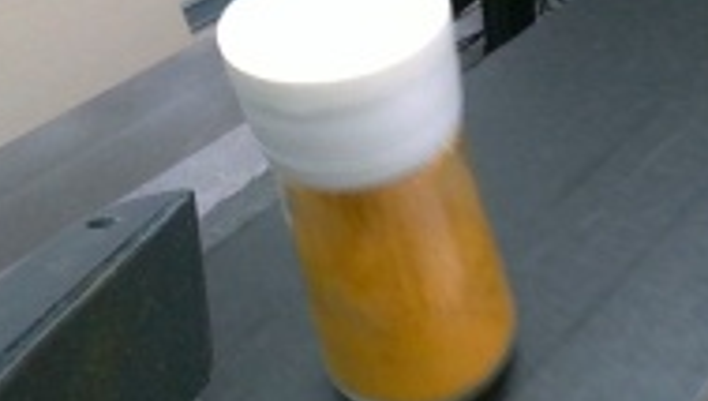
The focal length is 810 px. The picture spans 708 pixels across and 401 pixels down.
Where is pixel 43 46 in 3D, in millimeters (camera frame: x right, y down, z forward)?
(-539, -274, 1532)

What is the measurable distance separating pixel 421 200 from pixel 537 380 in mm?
94

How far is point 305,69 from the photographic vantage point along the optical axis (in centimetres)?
19.5

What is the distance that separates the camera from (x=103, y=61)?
5.305ft

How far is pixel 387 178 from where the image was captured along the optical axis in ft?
0.695

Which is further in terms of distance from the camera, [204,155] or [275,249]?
[204,155]

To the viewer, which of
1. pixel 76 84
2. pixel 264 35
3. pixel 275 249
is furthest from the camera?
pixel 76 84

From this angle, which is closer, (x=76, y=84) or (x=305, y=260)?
(x=305, y=260)

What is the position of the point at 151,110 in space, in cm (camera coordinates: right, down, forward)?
(-48.2, -22.3, 209.0)

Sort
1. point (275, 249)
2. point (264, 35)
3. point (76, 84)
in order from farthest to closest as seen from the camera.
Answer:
point (76, 84)
point (275, 249)
point (264, 35)

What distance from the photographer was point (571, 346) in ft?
0.928

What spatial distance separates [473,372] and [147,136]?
185.3 cm

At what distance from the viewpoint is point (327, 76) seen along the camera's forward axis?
0.627 ft

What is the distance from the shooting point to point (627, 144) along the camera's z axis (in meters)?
0.357

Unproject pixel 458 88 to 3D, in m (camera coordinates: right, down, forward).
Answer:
(0.029, -0.030, 0.216)

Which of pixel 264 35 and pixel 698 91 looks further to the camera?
pixel 698 91

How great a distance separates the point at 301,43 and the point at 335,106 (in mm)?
20

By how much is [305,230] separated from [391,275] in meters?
0.027

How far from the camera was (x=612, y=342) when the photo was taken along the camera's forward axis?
279 mm

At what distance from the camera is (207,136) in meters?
2.009

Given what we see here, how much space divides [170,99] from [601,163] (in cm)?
186.0

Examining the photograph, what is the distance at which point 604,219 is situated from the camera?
325mm

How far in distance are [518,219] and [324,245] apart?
12.9 cm
